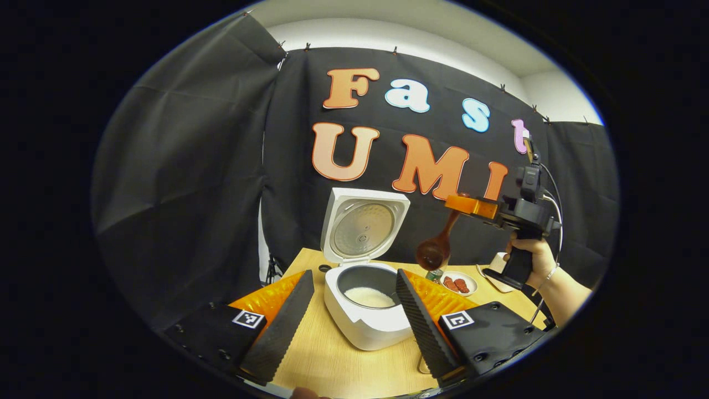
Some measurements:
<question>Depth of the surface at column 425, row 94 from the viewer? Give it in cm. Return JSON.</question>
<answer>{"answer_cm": 72}</answer>
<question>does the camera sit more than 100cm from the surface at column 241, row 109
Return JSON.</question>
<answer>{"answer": false}</answer>
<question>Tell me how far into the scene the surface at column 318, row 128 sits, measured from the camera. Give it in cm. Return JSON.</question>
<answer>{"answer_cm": 82}</answer>
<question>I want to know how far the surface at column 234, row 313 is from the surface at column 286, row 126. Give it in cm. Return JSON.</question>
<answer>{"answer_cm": 98}</answer>
